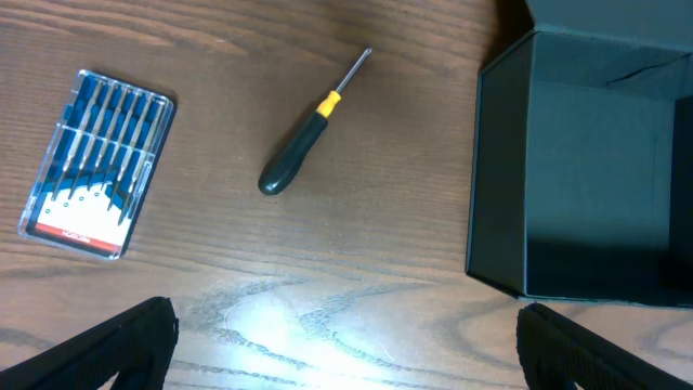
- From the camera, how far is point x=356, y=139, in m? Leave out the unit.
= 0.298
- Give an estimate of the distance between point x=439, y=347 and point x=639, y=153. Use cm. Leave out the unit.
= 26.2
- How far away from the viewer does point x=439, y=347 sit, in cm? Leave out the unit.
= 30.0
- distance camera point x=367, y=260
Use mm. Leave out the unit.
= 296
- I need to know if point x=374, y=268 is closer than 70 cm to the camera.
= yep
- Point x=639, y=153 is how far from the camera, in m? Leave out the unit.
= 0.329
